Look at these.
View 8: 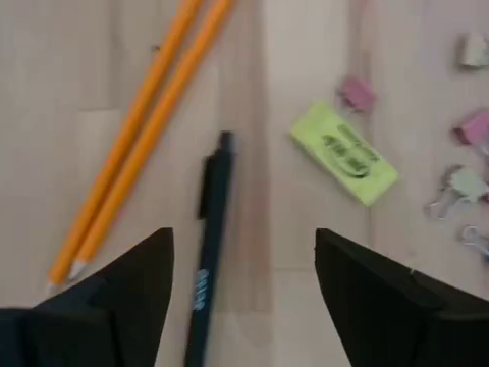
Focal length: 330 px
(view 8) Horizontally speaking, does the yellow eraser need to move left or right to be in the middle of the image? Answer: Left
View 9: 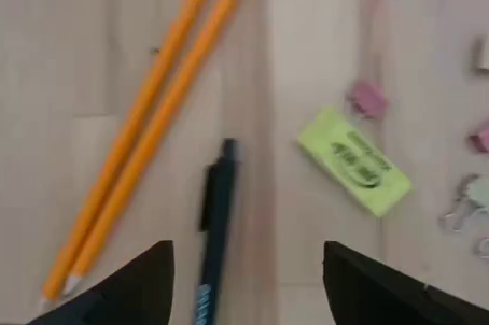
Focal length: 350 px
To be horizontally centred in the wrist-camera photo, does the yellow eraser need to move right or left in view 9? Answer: Left
